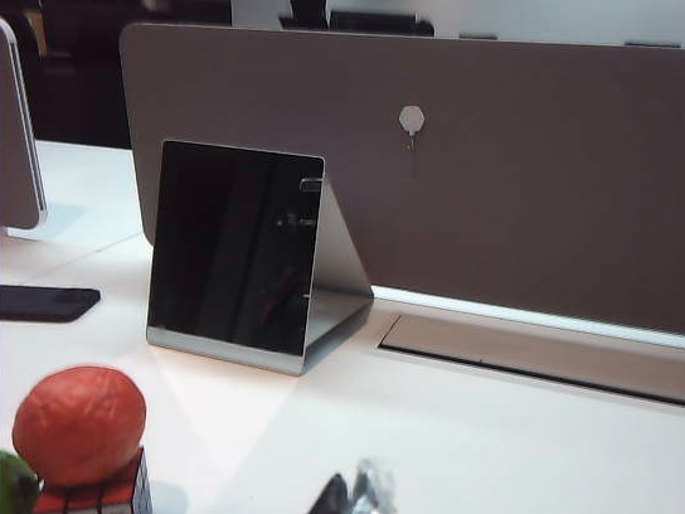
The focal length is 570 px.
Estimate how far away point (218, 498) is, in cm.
44.2
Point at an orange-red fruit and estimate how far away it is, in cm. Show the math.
Location: (78, 426)
Endpoints: (39, 382), (123, 466)
Size in pixels = √((123 − 39)² + (466 − 382)²) = 119 px
True size ≈ 7.3 cm
Distance = focal length × true size / size in pixels = 570 × 7.3 / 119 = 35.0 cm
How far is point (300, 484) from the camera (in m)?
0.460
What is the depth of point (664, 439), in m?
0.538
